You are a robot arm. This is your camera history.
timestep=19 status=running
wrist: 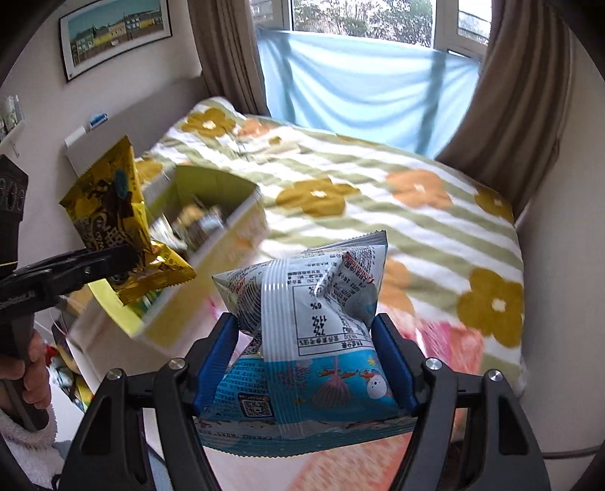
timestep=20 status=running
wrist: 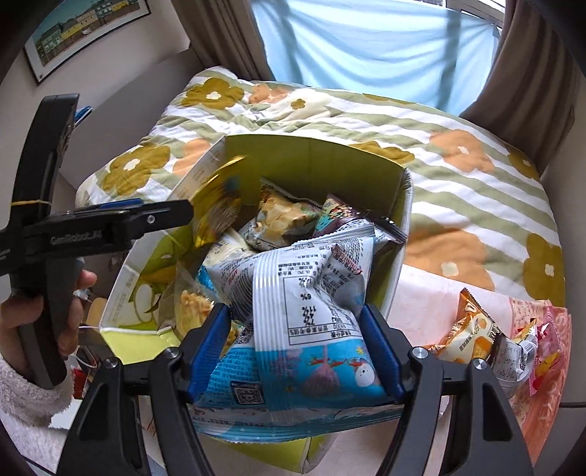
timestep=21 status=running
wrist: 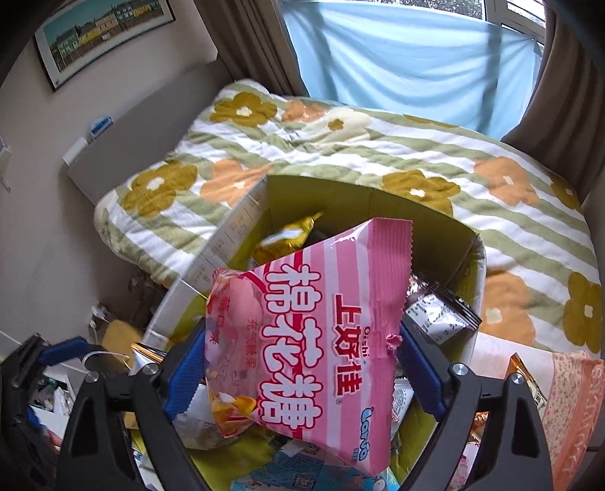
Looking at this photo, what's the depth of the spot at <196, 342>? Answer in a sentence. As far as I can tell, the spot at <196, 342> is 9.3cm from the camera.
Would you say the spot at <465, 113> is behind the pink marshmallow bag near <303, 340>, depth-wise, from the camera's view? yes
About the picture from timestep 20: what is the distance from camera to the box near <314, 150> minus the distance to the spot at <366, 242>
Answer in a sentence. From the camera, the box near <314, 150> is more distant than the spot at <366, 242> by 11.8cm.
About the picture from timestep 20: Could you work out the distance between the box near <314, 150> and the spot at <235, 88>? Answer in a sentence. From the box near <314, 150> to the spot at <235, 88> it is 92.7cm.
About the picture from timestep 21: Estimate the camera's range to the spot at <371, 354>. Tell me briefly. The spot at <371, 354> is at a depth of 8.7cm.
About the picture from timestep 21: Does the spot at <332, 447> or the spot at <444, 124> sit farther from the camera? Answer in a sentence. From the camera's viewpoint, the farther of the spot at <332, 447> and the spot at <444, 124> is the spot at <444, 124>.
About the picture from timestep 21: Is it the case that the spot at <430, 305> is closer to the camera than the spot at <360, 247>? no
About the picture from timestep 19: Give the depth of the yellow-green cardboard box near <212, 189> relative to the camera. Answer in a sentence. The camera sees the yellow-green cardboard box near <212, 189> at a depth of 38.9cm.
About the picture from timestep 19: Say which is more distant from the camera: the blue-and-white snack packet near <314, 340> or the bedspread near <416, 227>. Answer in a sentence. Between the bedspread near <416, 227> and the blue-and-white snack packet near <314, 340>, the one that lies farther from the camera is the bedspread.
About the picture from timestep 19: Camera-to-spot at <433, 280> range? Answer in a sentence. Along the camera's viewing axis, the spot at <433, 280> is 52.4cm out.
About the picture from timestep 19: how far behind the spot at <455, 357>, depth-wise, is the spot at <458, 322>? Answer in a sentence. From the viewpoint, the spot at <458, 322> is farther than the spot at <455, 357> by approximately 18.9cm.
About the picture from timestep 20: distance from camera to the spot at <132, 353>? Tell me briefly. The spot at <132, 353> sits 15.7cm from the camera.
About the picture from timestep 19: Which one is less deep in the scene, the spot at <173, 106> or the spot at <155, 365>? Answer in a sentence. Between the spot at <173, 106> and the spot at <155, 365>, the one that comes first in depth is the spot at <155, 365>.
